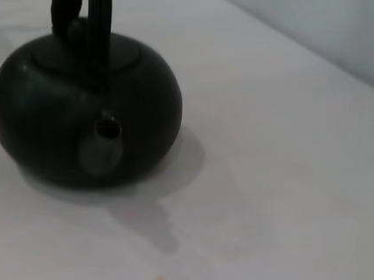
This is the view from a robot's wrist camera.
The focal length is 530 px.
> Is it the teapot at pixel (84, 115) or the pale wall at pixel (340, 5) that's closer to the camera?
the teapot
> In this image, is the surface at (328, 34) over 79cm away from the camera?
No
